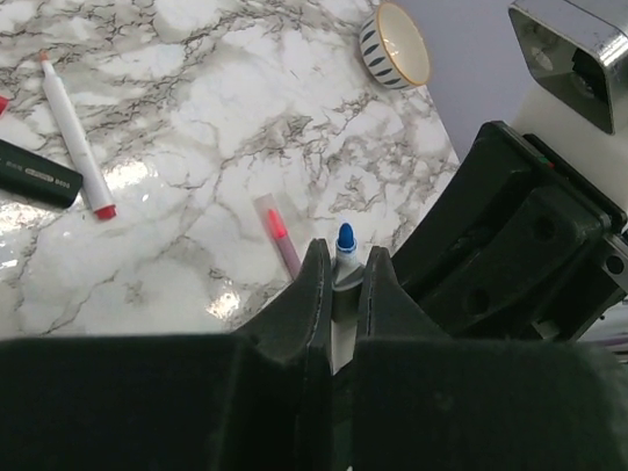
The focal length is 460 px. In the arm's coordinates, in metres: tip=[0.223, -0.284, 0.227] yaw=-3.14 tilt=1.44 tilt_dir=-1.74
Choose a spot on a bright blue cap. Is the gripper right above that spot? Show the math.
Bright blue cap: at (346, 245)
Spot straight below the gripper: (90, 334)
Offset right in the picture: about -0.008 m (measured parallel to the ground, though from here the point appears right of the landing spot)
Offset up in the picture: about 0.000 m
Picture right, in the arm's axes = (cos(yaw), sin(yaw)) = (cos(-3.14), sin(-3.14)) = (-1.000, -0.002)
Picture up, in the arm's axes = (-sin(yaw), cos(yaw)) = (0.002, -1.000)
Move = offset right * picture right + offset up * picture up = -0.008 * (-1.000, -0.002) + 0.000 * (0.002, -1.000) = (0.008, 0.000) m
New position = tip + move = (0.223, -0.284) + (0.008, 0.000) = (0.231, -0.284) m
Distance to move = sqrt(0.008^2 + 0.000^2) = 0.008 m
Lined up (within 0.02 m)? 0.008 < 0.02, so yes
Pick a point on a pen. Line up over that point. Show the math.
Pen: at (73, 133)
Spot straight below the gripper: (90, 334)
Offset right in the picture: about -0.047 m
Offset up in the picture: about 0.114 m
Picture right, in the arm's axes = (cos(yaw), sin(yaw)) = (cos(-3.14), sin(-3.14)) = (-1.000, -0.002)
Picture up, in the arm's axes = (-sin(yaw), cos(yaw)) = (0.002, -1.000)
Move = offset right * picture right + offset up * picture up = -0.047 * (-1.000, -0.002) + 0.114 * (0.002, -1.000) = (0.047, -0.114) m
New position = tip + move = (0.223, -0.284) + (0.047, -0.114) = (0.270, -0.398) m
Distance to move = sqrt(0.047^2 + (-0.114)^2) = 0.123 m
Already lined up (within 0.02 m)? 0.123 >= 0.02, so no
